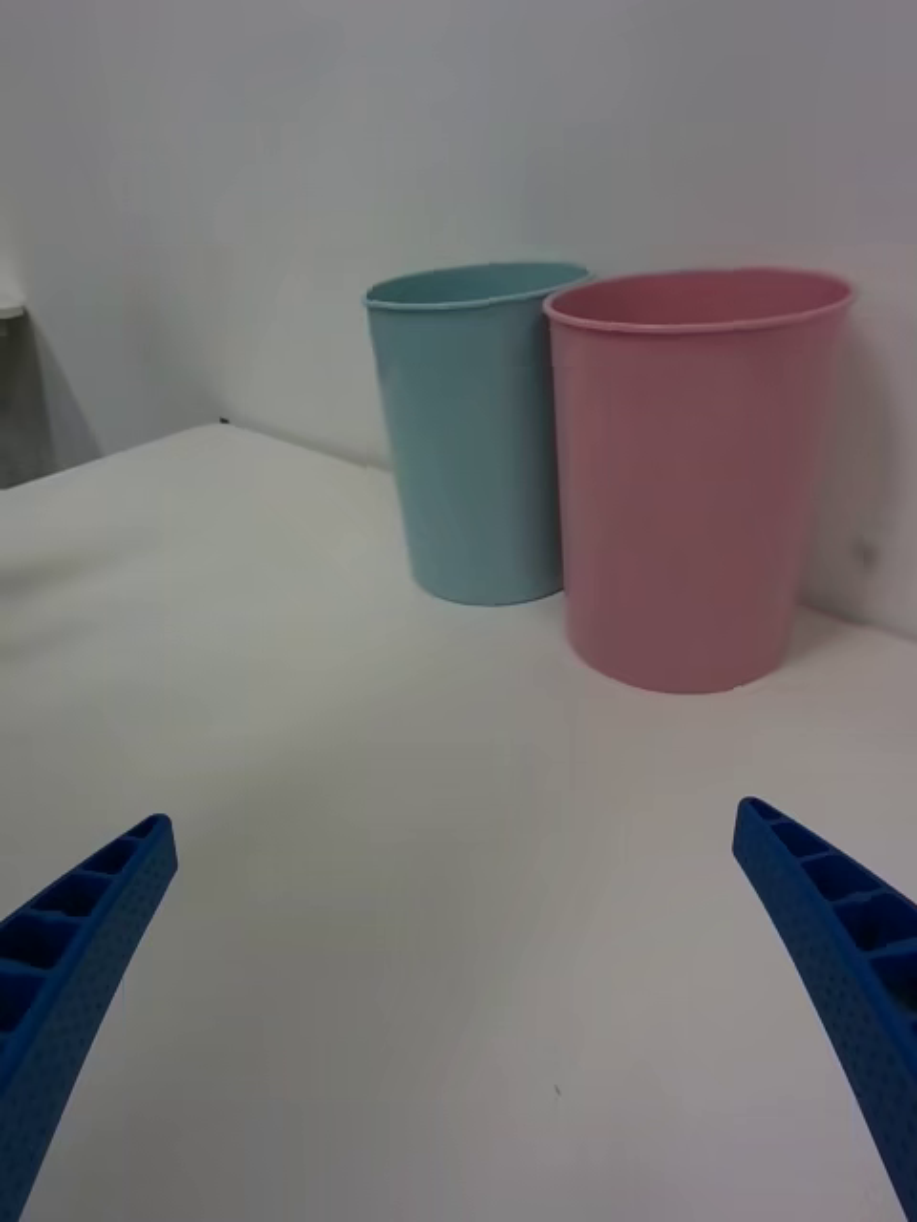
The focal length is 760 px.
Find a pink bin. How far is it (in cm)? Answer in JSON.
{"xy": [688, 447], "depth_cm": 38.4}
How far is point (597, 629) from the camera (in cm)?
48.1
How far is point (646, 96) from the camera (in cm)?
46.7
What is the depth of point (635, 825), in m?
0.382
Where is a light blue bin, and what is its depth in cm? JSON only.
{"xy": [463, 379], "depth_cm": 48.2}
